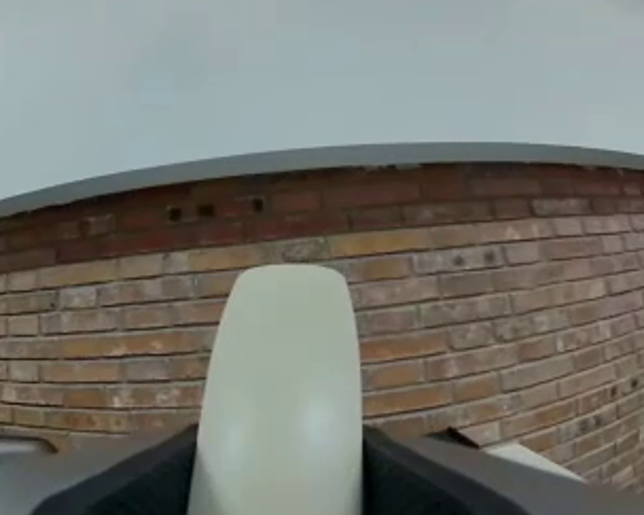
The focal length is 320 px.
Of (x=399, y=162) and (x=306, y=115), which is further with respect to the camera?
(x=399, y=162)

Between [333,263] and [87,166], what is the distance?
0.57m

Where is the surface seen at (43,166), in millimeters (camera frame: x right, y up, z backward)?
(-604, 211, -540)

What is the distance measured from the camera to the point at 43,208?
66.7 centimetres

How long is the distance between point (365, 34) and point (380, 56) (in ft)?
0.24

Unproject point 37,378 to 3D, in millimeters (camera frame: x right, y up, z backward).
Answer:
(-705, -300, -584)

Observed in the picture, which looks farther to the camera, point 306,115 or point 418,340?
point 418,340

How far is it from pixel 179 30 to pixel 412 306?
0.85 m

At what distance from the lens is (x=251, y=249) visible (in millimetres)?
698

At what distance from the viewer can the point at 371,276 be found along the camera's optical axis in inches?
28.04

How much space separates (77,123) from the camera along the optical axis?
56.5 cm

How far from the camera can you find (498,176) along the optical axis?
2.606ft

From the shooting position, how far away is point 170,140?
57.7 cm

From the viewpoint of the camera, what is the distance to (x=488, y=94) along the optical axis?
26.75 inches

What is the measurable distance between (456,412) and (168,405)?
0.65m

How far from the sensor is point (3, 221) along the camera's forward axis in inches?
25.52

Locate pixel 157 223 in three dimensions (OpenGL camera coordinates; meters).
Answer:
(-0.383, 0.083, -0.689)

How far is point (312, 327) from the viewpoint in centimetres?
10.3

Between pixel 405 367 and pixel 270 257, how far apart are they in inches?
15.21

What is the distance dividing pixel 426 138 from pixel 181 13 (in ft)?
2.18

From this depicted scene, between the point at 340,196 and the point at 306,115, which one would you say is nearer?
the point at 306,115
